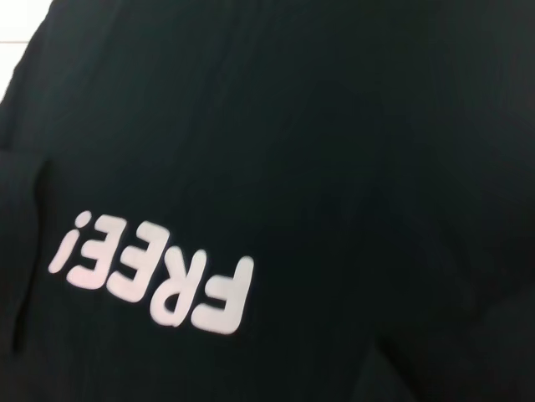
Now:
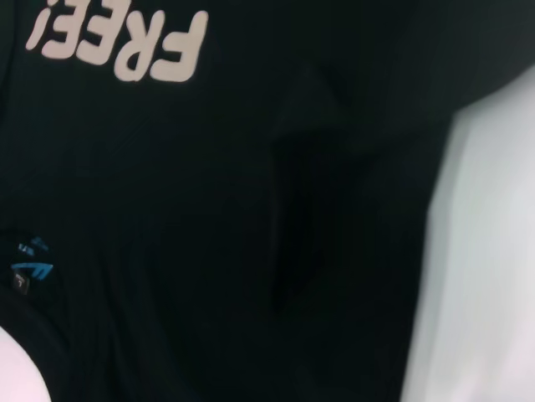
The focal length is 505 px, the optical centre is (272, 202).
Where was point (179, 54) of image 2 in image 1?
[223, 301]
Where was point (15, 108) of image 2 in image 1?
[34, 339]
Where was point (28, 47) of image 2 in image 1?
[52, 270]
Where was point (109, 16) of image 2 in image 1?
[145, 248]
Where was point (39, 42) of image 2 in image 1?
[64, 266]
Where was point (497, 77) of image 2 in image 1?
out of view
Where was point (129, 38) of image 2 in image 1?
[168, 276]
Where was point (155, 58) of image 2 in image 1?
[196, 302]
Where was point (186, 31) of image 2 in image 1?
[231, 276]
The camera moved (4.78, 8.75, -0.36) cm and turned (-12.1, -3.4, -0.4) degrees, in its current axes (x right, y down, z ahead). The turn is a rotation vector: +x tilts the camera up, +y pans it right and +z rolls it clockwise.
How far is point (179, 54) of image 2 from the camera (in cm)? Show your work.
Same point in image 1: (223, 301)
Lens distortion: small
Corrected for the turn = (223, 301) rotated by (12.1, 3.4, 0.4) degrees = (254, 193)
Parallax in y = 193 - 54 = 139 px
Pixels from centre = 193 - 202 = -9 px
Depth = (focal length * move down - pixels from centre * move ahead) / parallax = (505 * 8.75 - (-9) * (-0.36)) / 139 = (4418.75 - 3.24) / 139 = 4415.51 / 139 = 31.8 cm
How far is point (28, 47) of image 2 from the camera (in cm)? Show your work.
Same point in image 1: (52, 270)
Lens distortion: small
Corrected for the turn = (52, 270) rotated by (12.1, 3.4, 0.4) degrees = (88, 161)
Parallax in y = 161 - 47 = 114 px
Pixels from centre = 161 - 202 = -41 px
Depth = (focal length * move down - pixels from centre * move ahead) / parallax = (505 * 8.75 - (-41) * (-0.36)) / 114 = (4418.75 - 14.76) / 114 = 4403.99 / 114 = 38.6 cm
